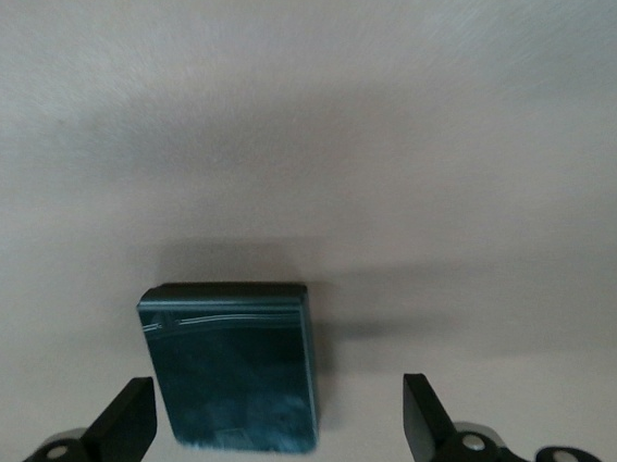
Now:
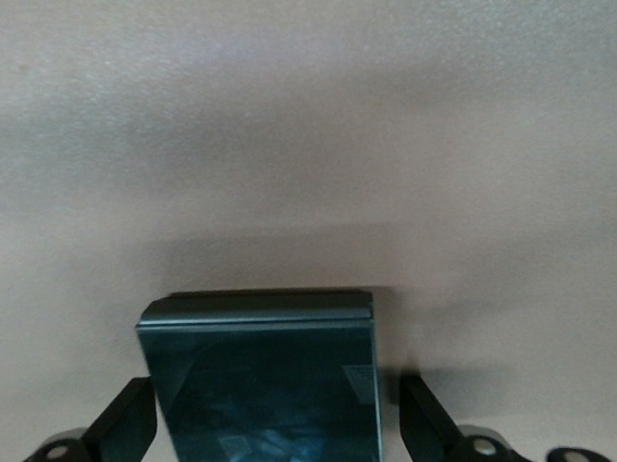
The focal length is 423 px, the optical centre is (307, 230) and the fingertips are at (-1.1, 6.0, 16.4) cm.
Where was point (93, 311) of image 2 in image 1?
[103, 295]
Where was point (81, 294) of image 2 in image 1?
[94, 282]
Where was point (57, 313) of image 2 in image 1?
[76, 296]
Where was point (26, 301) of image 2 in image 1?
[53, 287]
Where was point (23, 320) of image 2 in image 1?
[50, 300]
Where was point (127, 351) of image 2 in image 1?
[129, 325]
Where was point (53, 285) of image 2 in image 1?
[75, 275]
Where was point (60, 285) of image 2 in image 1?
[80, 275]
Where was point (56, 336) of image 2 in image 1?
[75, 313]
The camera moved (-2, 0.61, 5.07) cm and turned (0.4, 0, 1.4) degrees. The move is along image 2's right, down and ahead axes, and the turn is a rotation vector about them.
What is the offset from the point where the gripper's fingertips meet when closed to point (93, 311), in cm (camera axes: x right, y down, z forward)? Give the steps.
In image 1: (103, 295)
Lens distortion: small, but the point shifts too little to triangulate reliably
Estimated depth ≈ 14.6 cm
Right of the camera = (x - centre x) * depth / focal length = (93 - 307) * 14.6 / 423 = -7.4 cm
Down from the camera = (y - centre y) * depth / focal length = (311 - 230) * 14.6 / 423 = 2.8 cm
From the fingertips = (right, down, depth) - fingertips = (-7.4, 2.8, 14.6) - (-1.1, 6.0, 16.4) = (-6.3, -3.2, -1.8) cm
If I closed now, would that point be between the fingertips? no
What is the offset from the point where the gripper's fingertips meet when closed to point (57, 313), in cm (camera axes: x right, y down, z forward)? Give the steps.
In image 1: (76, 296)
Lens distortion: small, but the point shifts too little to triangulate reliably
Estimated depth ≈ 14.9 cm
Right of the camera = (x - centre x) * depth / focal length = (57 - 307) * 14.9 / 423 = -8.8 cm
Down from the camera = (y - centre y) * depth / focal length = (313 - 230) * 14.9 / 423 = 2.9 cm
From the fingertips = (right, down, depth) - fingertips = (-8.8, 2.9, 14.9) - (-1.1, 6.0, 16.4) = (-7.7, -3.1, -1.5) cm
If I closed now, would that point be between the fingertips? no
